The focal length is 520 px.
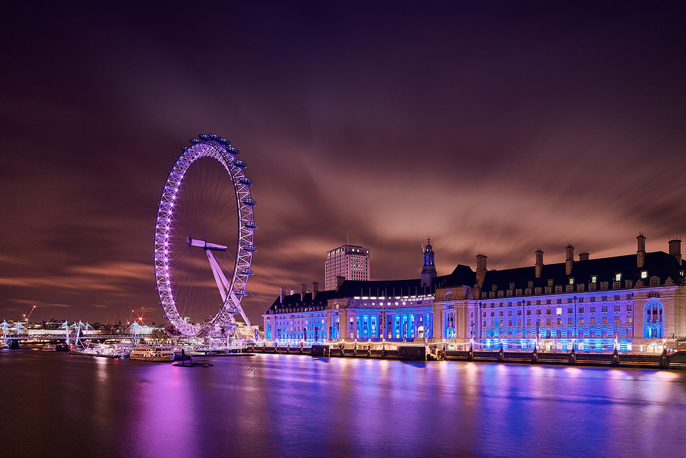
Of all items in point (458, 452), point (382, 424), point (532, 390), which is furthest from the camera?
point (532, 390)

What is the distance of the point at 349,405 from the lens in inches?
1677

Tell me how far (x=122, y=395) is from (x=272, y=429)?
2569 centimetres

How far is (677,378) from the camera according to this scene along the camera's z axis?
207 feet

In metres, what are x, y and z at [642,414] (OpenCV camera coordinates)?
(21.51, 13.31, 37.16)

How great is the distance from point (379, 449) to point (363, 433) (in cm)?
430

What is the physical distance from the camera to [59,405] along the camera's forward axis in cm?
4578

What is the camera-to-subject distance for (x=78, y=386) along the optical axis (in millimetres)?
62062

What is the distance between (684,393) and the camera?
156ft

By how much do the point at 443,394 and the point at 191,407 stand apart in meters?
22.7

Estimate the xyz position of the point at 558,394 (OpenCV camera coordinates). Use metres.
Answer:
(19.91, 15.27, 47.78)

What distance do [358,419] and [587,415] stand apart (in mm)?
16480

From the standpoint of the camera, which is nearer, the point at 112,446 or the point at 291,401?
the point at 112,446

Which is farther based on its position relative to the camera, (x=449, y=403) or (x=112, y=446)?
(x=449, y=403)

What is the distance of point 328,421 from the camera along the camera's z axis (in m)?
35.2

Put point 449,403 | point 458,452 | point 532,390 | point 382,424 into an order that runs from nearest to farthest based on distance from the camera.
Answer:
point 458,452
point 382,424
point 449,403
point 532,390

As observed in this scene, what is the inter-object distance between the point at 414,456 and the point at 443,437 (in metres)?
5.05

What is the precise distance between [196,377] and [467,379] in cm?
3682

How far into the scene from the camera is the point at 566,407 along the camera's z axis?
40281mm

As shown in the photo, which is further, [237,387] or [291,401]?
[237,387]

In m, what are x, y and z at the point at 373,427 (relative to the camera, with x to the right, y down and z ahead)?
(1.95, 12.62, 33.00)

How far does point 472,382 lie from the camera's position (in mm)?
59688

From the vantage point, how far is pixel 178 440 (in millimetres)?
29469
